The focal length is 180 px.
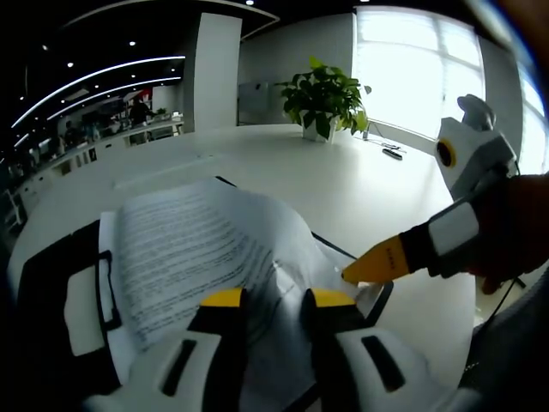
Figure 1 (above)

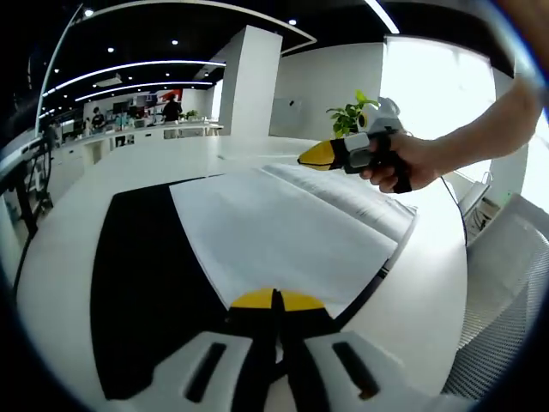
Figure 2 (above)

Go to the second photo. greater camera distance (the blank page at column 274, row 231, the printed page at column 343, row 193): the printed page
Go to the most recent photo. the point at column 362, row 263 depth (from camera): 153 mm
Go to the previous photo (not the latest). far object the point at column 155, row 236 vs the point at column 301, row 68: the point at column 301, row 68
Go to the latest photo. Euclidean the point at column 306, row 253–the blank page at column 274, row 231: 43 mm
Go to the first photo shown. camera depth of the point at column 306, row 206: 248 mm
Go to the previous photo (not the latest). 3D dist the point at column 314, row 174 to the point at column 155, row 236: 305 mm
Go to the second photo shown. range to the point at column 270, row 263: 149 mm
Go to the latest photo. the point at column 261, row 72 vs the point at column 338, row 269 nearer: the point at column 338, row 269
